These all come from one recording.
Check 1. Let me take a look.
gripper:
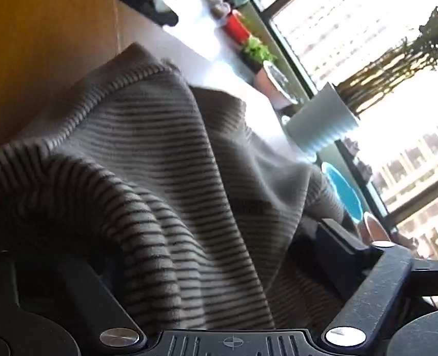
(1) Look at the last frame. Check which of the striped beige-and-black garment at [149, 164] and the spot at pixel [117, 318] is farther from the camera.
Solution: the striped beige-and-black garment at [149, 164]
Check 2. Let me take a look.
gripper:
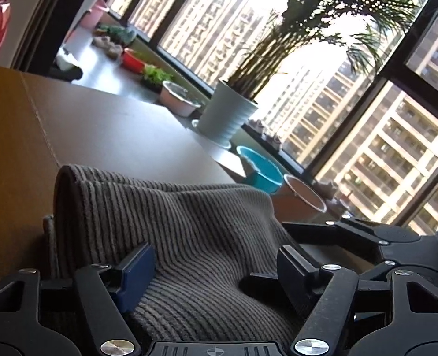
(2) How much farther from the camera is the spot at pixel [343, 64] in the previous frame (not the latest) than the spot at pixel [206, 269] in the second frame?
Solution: 261.5 centimeters
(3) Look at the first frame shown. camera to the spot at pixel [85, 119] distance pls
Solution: 15.1 centimeters
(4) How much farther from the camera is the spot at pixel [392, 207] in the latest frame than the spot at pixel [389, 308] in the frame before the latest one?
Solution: 186.6 centimeters
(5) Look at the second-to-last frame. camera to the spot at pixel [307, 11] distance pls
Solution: 319.0 centimeters
